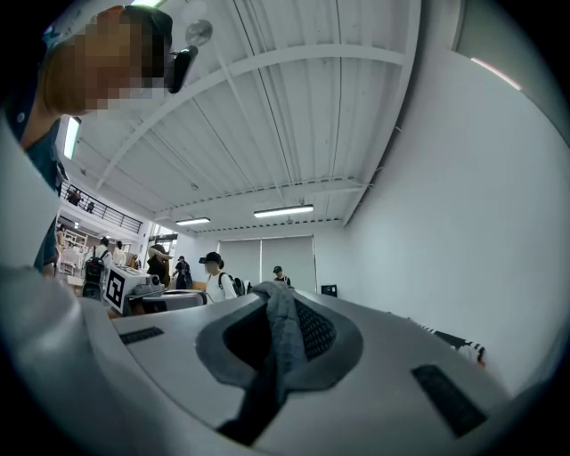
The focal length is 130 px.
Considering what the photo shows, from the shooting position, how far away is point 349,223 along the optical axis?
3.673m

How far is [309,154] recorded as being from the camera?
5.748 feet

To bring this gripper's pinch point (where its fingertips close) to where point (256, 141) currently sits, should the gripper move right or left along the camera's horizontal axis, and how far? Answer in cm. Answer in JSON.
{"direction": "left", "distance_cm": 37.2}

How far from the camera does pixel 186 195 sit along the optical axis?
2510 mm

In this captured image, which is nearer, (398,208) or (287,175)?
(398,208)

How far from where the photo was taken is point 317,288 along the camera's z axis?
346.5 centimetres

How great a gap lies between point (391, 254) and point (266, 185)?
7.728 feet

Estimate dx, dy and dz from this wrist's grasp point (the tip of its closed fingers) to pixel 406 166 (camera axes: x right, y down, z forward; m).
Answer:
(1.352, -0.696, 1.025)

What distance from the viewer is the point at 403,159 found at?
116.1 cm

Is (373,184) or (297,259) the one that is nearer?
(373,184)

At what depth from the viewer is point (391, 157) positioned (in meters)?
1.369

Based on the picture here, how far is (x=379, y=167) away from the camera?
165.6 cm

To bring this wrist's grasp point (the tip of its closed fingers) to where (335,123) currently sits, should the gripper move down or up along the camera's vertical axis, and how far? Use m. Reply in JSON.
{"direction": "up", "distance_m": 1.226}

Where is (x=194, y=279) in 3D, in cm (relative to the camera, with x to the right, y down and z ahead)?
(-342.9, 205.4, 425.9)

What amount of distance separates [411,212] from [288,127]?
67.42 inches

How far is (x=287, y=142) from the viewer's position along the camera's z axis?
5.165 ft

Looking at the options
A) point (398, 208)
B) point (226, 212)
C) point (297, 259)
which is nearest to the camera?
point (398, 208)

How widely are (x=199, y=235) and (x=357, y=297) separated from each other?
19.234 feet

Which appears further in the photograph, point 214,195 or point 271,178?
point 214,195

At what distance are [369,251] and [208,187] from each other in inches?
135.50

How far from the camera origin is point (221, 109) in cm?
109.0

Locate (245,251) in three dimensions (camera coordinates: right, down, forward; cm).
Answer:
(-140.1, 93.4, 445.4)

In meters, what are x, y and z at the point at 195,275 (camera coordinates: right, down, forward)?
(-3.393, 1.920, 4.295)

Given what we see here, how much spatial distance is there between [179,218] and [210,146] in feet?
9.732

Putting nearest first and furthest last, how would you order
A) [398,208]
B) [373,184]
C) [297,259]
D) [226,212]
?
[398,208], [373,184], [226,212], [297,259]

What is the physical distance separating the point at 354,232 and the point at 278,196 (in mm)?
2293

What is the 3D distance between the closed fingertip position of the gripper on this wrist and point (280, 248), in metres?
4.210
